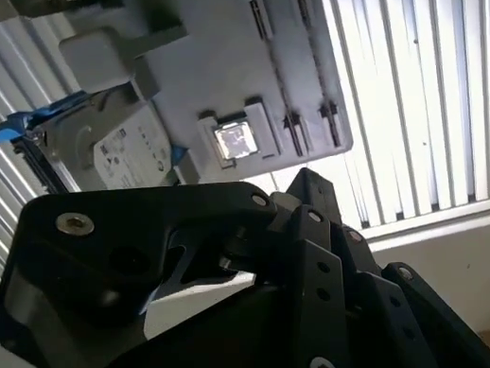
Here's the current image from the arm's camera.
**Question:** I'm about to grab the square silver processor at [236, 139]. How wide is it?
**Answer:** 3.5 cm

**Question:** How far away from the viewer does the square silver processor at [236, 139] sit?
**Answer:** 35.3 cm

